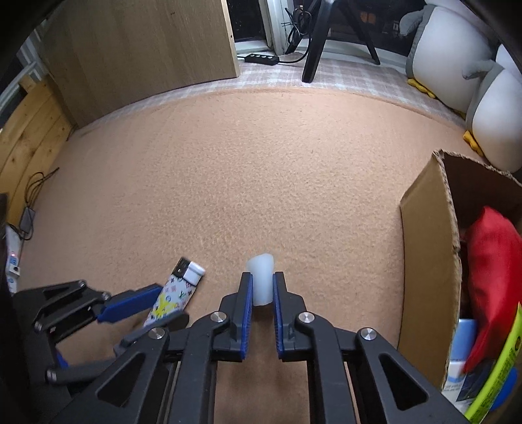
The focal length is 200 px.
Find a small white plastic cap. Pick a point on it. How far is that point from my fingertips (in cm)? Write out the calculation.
Where the fingertips would meet: pixel (263, 281), depth ≈ 12.9 cm
Small white plastic cap: pixel (260, 277), depth ≈ 12.0 cm
Ahead = object depth - fingertip depth = 12.0 - 12.9 = -0.9 cm
Right of the fingertips ≈ -0.2 cm
Down from the fingertips ≈ -0.5 cm
Straight-line distance = √(ahead² + right² + down²) = √((-0.9)² + (-0.2)² + (-0.5)²) = 1.0 cm
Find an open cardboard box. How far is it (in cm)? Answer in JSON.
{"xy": [424, 261], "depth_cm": 9.1}
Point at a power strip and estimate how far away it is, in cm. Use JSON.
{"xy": [262, 58], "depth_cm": 26.9}
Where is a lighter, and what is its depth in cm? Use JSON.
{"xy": [177, 293], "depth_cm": 13.3}
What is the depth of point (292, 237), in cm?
14.6
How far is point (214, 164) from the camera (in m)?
0.19
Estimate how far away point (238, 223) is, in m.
0.16
